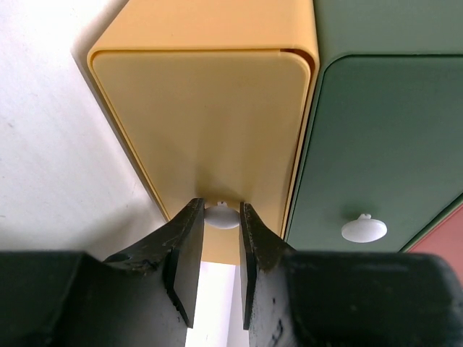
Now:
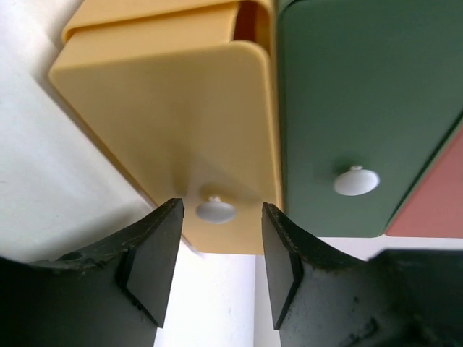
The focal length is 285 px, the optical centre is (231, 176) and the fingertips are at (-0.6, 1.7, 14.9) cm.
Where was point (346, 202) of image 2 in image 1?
[352, 248]
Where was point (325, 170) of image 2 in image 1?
[335, 214]
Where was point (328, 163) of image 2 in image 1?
[339, 207]
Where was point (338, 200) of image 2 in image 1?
[344, 245]
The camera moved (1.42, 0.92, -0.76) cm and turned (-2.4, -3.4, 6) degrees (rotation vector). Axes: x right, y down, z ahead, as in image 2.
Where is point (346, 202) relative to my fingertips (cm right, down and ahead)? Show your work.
Same point in image 1: (352, 248)
Lens distortion: small
Corrected for the turn = (352, 248) rotated by (2.4, 3.4, -6) degrees = (378, 223)
Shift in x = 378 − 346 = 32 px
Pixels from centre = 378 − 231 = 147 px
Depth = (focal length × move right − pixels from centre × move ahead) ÷ shift = (285 × 1.42 − 147 × (-0.76)) ÷ 32 = (404.7 − (-111.72)) ÷ 32 = 516.42 ÷ 32 = 16.1 cm
Right of the camera = (x − centre x) × depth ÷ focal length = (346 − 231) × 16.1 ÷ 285 = 6.5 cm
Down from the camera = (y − centre y) × depth ÷ focal length = (202 − 176) × 16.1 ÷ 285 = 1.5 cm
Offset = (right, down, depth) − fingertips = (6.5, 1.5, 16.1) − (-0.6, 1.7, 14.9) = (7.1, -0.2, 1.2) cm
If I closed now, would that point be between the fingertips? no
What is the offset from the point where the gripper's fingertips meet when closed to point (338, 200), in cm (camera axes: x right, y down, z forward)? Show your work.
Same point in image 1: (344, 245)
Lens distortion: small
Corrected for the turn = (344, 245) rotated by (2.4, 3.4, -6) degrees = (369, 221)
Shift in x = 369 − 338 = 31 px
Pixels from centre = 369 − 231 = 138 px
Depth = (focal length × move right − pixels from centre × move ahead) ÷ shift = (285 × 1.42 − 138 × (-0.76)) ÷ 31 = (404.7 − (-104.88)) ÷ 31 = 509.58 ÷ 31 = 16.4 cm
Right of the camera = (x − centre x) × depth ÷ focal length = (338 − 231) × 16.4 ÷ 285 = 6.2 cm
Down from the camera = (y − centre y) × depth ÷ focal length = (200 − 176) × 16.4 ÷ 285 = 1.4 cm
Offset = (right, down, depth) − fingertips = (6.2, 1.4, 16.4) − (-0.6, 1.7, 14.9) = (6.8, -0.3, 1.5) cm
If I closed now, would that point be between the fingertips? no
